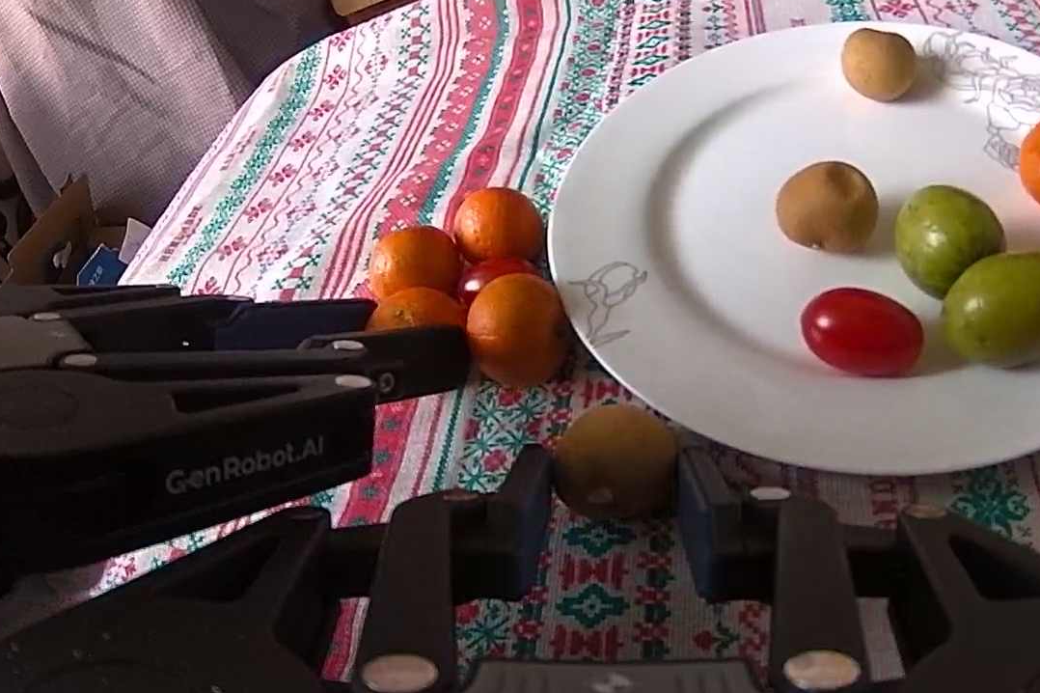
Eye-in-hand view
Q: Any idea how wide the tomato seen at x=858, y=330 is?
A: Around 0.8 inches
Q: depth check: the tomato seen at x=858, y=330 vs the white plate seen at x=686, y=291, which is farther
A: The white plate
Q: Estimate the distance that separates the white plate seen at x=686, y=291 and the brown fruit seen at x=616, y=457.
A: Around 3.0 inches
